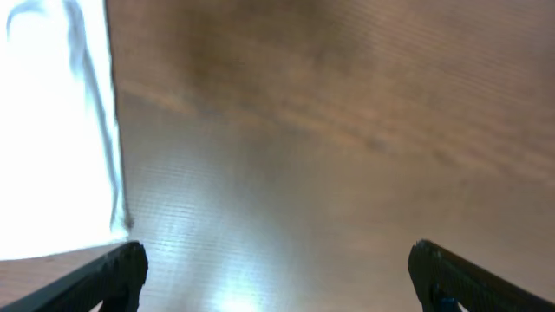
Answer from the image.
Question: Please report the left/right offset of the garment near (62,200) from the gripper.
Answer: About 6 inches to the left, I think.

Question: how much further does the gripper need to advance to be level with the garment
Answer: Roughly 4 inches ahead of the tips.

